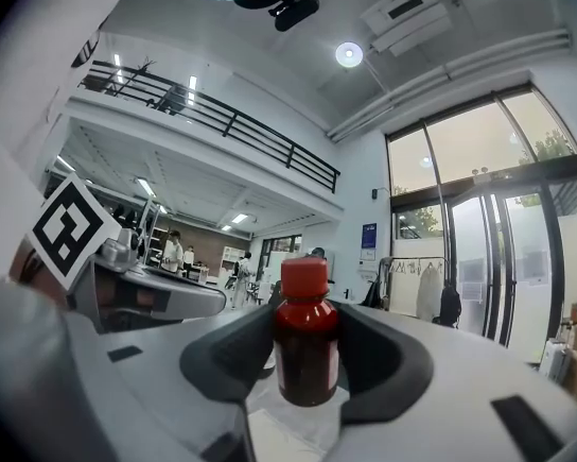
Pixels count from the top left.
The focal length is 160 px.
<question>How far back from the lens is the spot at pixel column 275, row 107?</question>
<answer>approx. 312 centimeters</answer>
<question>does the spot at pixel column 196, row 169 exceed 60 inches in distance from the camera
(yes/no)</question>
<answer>yes</answer>
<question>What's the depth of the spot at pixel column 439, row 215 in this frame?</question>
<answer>approx. 188 centimeters</answer>
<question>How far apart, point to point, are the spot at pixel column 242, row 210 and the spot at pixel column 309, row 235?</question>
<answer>approx. 208 centimeters</answer>
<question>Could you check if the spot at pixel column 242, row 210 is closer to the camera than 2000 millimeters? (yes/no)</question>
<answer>no</answer>
